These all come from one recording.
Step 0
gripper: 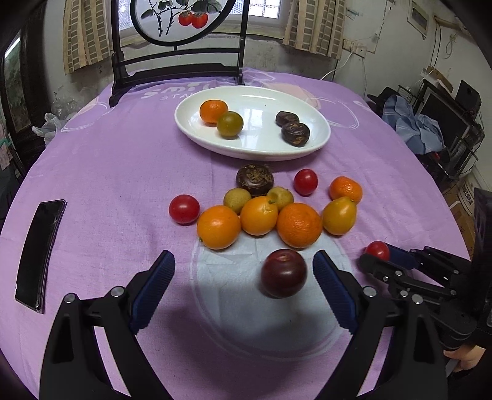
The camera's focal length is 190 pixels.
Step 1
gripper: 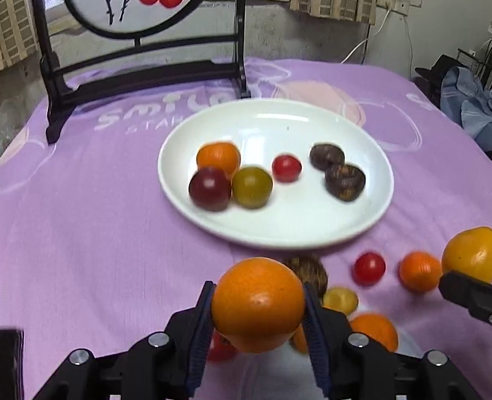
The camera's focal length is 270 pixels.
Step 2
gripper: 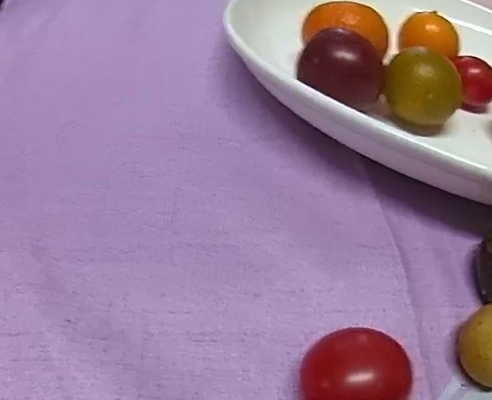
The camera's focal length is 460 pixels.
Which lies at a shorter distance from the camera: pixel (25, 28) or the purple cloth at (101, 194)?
That would be the purple cloth at (101, 194).
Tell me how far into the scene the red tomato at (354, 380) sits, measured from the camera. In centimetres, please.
Depth: 10.1 centimeters.
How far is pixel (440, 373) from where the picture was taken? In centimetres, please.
About 12.4 centimeters.
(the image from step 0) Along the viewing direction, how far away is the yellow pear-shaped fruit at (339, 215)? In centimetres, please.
16.9 centimeters.
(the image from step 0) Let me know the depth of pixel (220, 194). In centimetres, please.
It's 20.7 centimeters away.
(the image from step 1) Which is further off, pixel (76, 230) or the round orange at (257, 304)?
Pixel (76, 230) is further away.
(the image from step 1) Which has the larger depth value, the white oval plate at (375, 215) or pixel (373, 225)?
I think pixel (373, 225).
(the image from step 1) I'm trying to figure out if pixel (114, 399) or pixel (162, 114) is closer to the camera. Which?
Going with pixel (114, 399).
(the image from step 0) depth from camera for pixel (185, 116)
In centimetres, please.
27.6 centimeters from the camera.
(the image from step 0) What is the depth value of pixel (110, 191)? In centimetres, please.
I'd say 19.2 centimeters.
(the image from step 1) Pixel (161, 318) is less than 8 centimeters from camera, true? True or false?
False.
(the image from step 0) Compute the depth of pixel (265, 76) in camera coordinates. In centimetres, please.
That's 47.6 centimeters.
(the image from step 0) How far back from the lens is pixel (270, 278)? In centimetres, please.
Somewhere near 12.9 centimeters.
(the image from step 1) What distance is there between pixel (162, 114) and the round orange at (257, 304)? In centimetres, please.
36.0 centimeters
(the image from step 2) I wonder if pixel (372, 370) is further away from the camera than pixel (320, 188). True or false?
False.
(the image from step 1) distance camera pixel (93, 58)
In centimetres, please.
That's 35.6 centimeters.
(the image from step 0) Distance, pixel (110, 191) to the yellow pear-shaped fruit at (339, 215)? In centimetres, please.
Approximately 26.2 centimeters.
